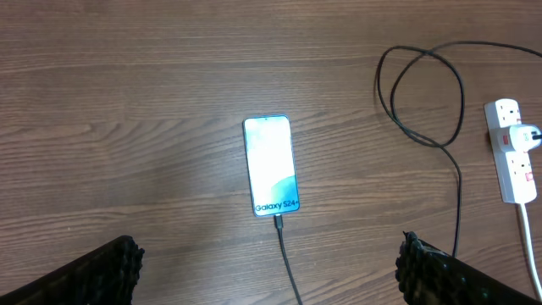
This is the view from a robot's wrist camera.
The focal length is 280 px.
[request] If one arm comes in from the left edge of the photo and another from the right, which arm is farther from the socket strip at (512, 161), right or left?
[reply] Left.
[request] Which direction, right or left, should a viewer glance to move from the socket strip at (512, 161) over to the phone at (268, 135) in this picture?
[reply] Left.
